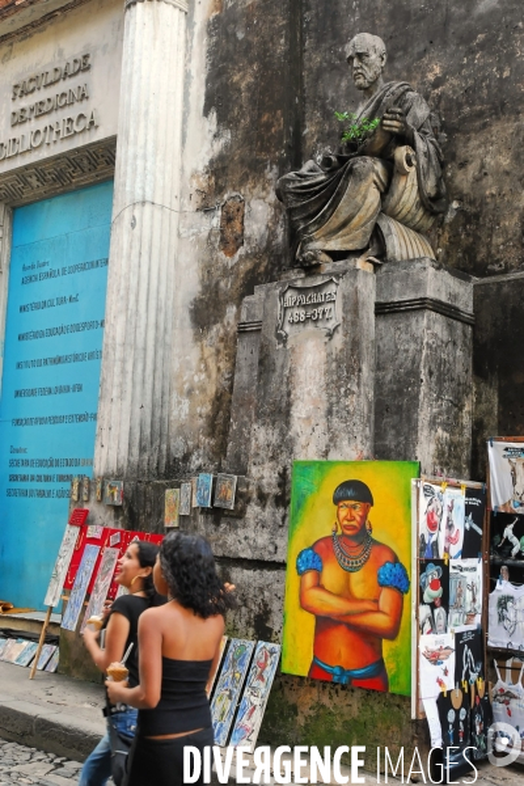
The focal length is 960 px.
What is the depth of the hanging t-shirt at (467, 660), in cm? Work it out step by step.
Endpoints: (469, 628), (469, 684)
True span ≈ 32.8 cm
Apparent span = 684 - 628 = 56 px
Depth = focal length * true span / apparent span = 960 * 32.8 / 56 = 562.3 cm
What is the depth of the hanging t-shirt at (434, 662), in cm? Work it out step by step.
Endpoints: (435, 634), (435, 697)
True span ≈ 34.6 cm
Apparent span = 697 - 634 = 63 px
Depth = focal length * true span / apparent span = 960 * 34.6 / 63 = 527.2 cm
